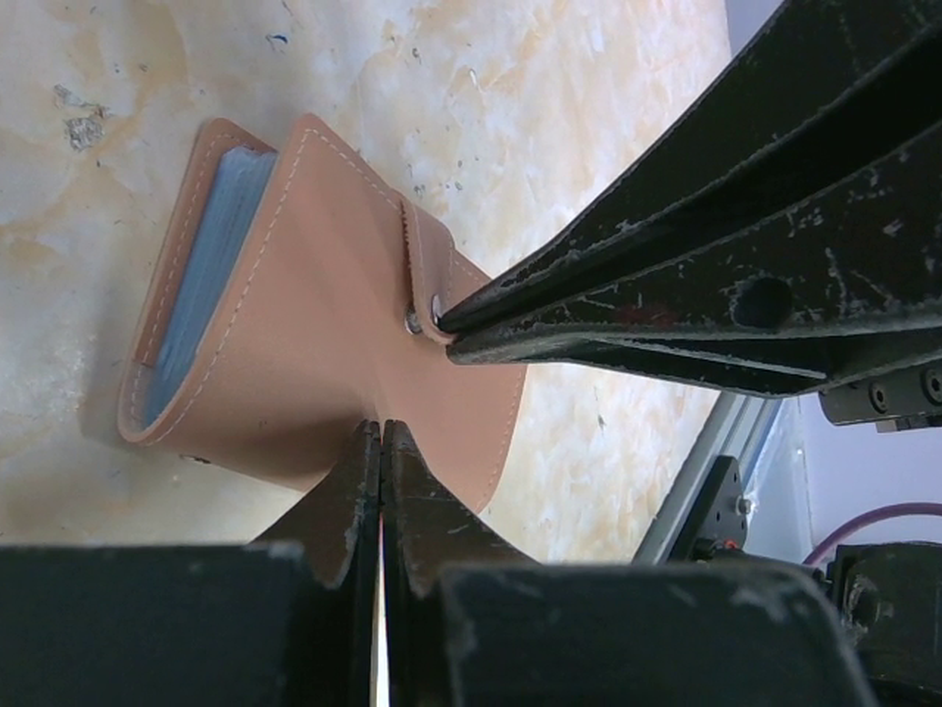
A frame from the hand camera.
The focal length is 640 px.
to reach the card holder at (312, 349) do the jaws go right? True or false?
False.
